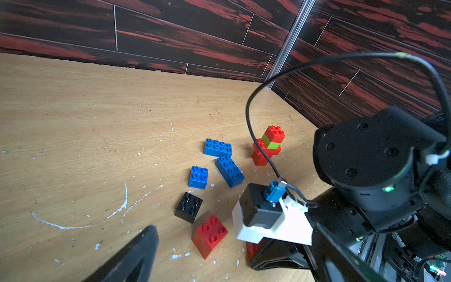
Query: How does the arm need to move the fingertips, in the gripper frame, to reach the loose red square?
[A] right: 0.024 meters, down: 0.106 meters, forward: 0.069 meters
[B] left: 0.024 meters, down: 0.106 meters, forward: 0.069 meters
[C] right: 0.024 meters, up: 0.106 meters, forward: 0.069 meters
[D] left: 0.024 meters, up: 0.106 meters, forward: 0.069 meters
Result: [B]
